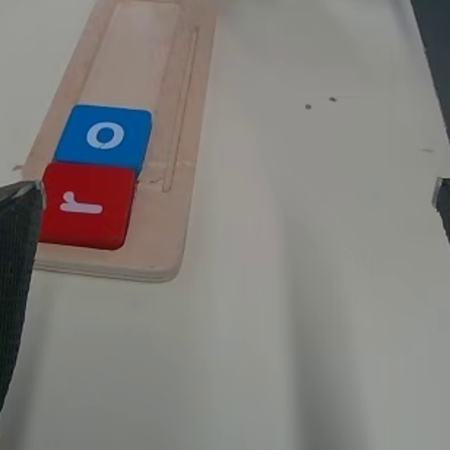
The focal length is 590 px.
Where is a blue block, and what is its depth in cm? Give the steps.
Location: (108, 136)
Endpoints: (64, 129), (146, 143)
Size in the image = √((146 - 64)² + (143 - 129)²) = 83 px
Physical size ≈ 3.4 cm
Distance = focal length · physical size / size in the image = 590 · 3.4 / 83 = 24.2 cm
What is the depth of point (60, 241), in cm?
20.5
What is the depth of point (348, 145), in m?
0.251
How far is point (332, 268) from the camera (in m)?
0.205
